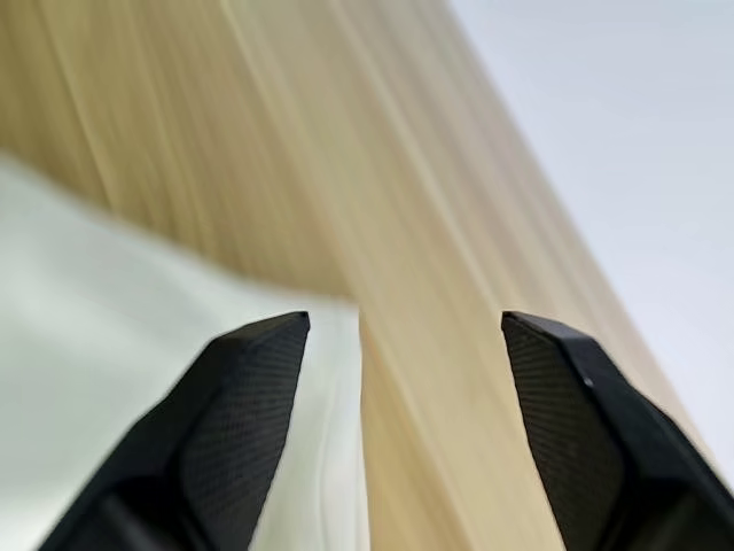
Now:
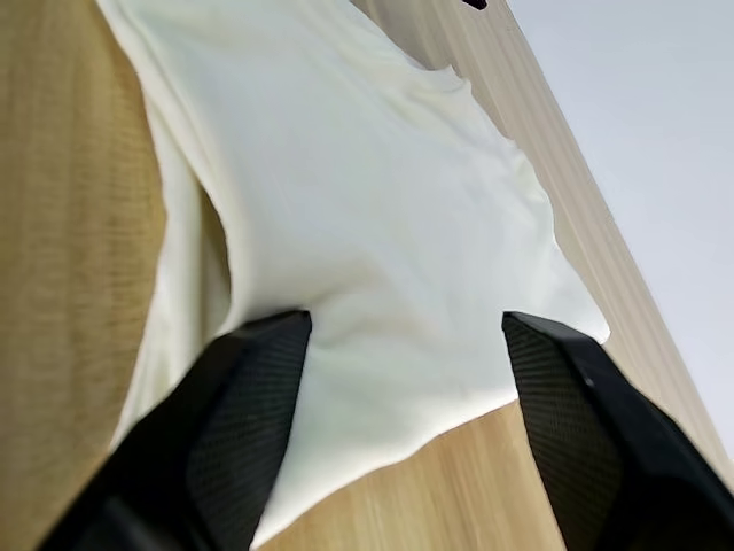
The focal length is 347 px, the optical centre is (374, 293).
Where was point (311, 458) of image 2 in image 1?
moved
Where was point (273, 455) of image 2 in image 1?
on the gripper
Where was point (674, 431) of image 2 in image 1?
on the gripper
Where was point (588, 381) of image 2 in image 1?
on the gripper
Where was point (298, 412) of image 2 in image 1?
moved
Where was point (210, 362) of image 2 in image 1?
on the gripper
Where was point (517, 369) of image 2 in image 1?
on the gripper
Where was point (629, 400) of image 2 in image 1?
on the gripper
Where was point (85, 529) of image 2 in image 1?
on the gripper
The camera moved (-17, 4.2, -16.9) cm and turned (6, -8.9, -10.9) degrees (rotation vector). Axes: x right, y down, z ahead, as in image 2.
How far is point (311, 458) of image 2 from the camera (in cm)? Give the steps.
Match in image 1: it moved, so can't triangulate
Depth by eye ≈ 8.6 cm
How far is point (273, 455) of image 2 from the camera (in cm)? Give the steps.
Match in image 1: it moves with the camera, so can't triangulate
Depth by eye ≈ 7.9 cm
